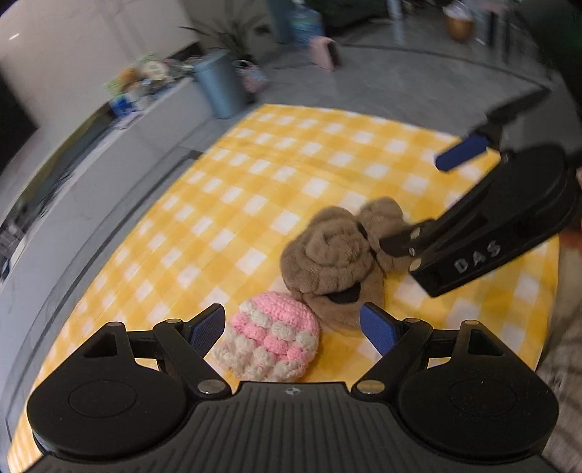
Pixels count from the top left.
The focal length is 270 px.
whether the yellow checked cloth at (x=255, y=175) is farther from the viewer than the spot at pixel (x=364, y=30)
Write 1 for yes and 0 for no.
0

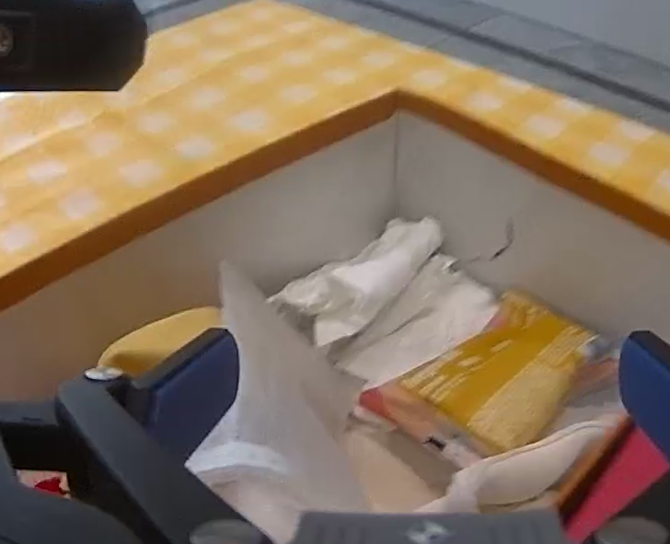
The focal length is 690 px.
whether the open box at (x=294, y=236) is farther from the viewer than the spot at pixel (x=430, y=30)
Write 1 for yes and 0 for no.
0

